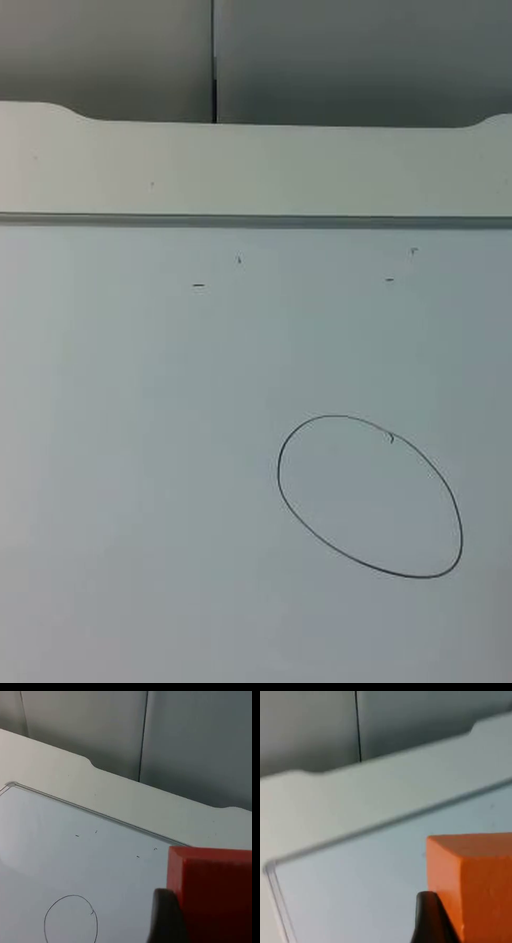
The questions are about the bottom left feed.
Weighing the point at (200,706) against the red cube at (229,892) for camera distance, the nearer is the red cube at (229,892).
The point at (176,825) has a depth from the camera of 72.8 cm.
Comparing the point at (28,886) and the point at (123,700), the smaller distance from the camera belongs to the point at (28,886).
